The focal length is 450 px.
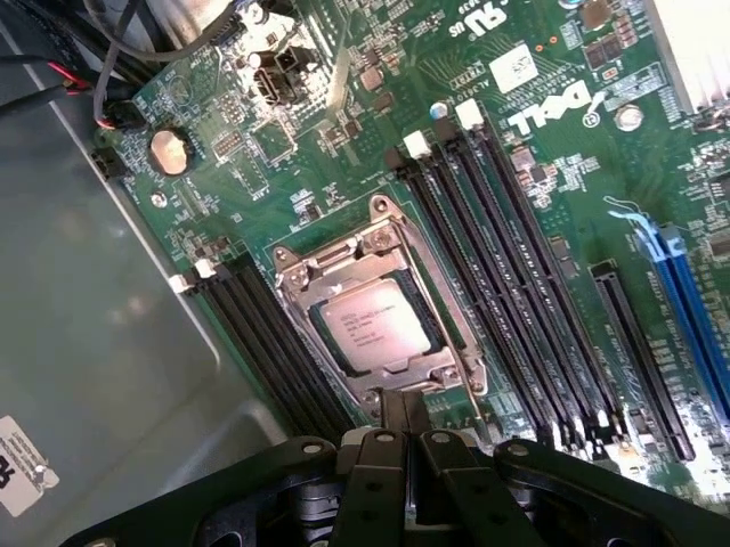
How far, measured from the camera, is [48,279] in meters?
0.18

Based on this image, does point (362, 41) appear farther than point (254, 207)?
No

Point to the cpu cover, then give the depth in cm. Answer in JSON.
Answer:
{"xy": [375, 245], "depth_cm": 18.8}

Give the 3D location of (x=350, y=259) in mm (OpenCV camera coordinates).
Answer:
(-6, -8, 195)

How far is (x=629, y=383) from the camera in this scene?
0.18 meters

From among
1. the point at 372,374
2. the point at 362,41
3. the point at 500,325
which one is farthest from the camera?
the point at 372,374

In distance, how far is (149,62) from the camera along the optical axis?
21.1 centimetres

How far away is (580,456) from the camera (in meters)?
0.20

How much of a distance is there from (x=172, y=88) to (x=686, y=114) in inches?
7.81

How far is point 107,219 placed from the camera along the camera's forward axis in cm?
21.6

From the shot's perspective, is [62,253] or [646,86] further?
[62,253]

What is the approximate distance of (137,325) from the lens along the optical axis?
21.0 cm

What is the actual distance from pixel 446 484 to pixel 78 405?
157mm

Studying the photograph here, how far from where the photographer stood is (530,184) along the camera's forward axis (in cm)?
16.6

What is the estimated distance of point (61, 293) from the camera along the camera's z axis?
0.18 metres

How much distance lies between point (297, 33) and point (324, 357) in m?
0.14

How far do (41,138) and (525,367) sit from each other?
238 mm

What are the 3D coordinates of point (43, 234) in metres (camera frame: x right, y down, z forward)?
(-0.135, -0.019, 0.188)
